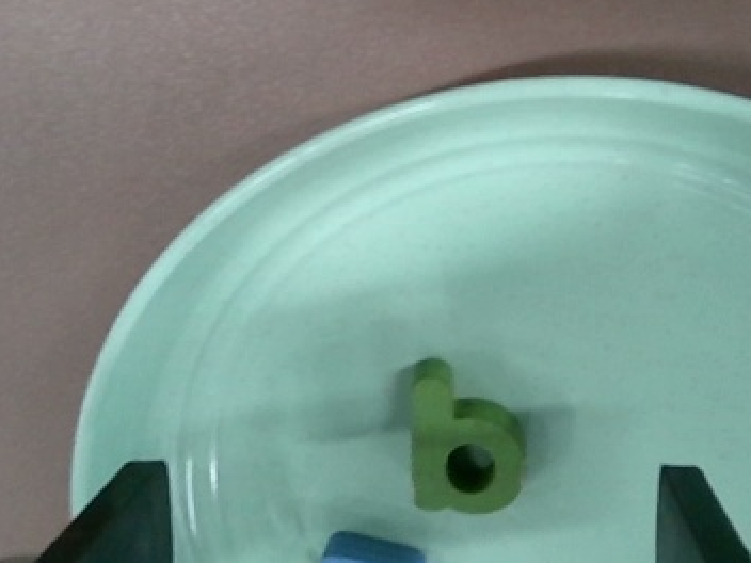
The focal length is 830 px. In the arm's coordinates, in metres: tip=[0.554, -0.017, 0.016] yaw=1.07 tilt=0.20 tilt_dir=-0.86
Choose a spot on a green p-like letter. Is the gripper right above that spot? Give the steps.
Green p-like letter: at (466, 440)
Where the gripper would land: (420, 479)
Gap right in the image ~ 0.010 m
Gap up in the image ~ 0.009 m
Image right, in the arm's axes = (cos(yaw), sin(yaw)) = (cos(1.07), sin(1.07)) = (0.480, 0.877)
Image up, in the arm's axes = (-sin(yaw), cos(yaw)) = (-0.877, 0.480)
Move = gap right * image right + gap up * image up = 0.010 * (0.480, 0.877) + 0.009 * (-0.877, 0.480) = (-0.003, 0.013) m
Goal = tip + move = (0.554, -0.017) + (-0.003, 0.013) = (0.551, -0.004) m
Length of the move = sqrt((-0.003)**2 + 0.013**2) = 0.013 m
Lined up (within 0.02 m)? 0.013 < 0.02, so yes
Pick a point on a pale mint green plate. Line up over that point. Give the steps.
Pale mint green plate: at (679, 274)
Where the gripper would land: (420, 479)
Gap right in the image ~ 0.053 m
Gap up in the image ~ 0.044 m
Image right, in the arm's axes = (cos(yaw), sin(yaw)) = (cos(1.07), sin(1.07)) = (0.480, 0.877)
Image up, in the arm's axes = (-sin(yaw), cos(yaw)) = (-0.877, 0.480)
Move = gap right * image right + gap up * image up = 0.053 * (0.480, 0.877) + 0.044 * (-0.877, 0.480) = (-0.013, 0.068) m
Goal = tip + move = (0.554, -0.017) + (-0.013, 0.068) = (0.541, 0.051) m
Length of the move = sqrt((-0.013)**2 + 0.068**2) = 0.069 m
Lined up to begin with (within 0.02 m)? 0.069 >= 0.02, so no
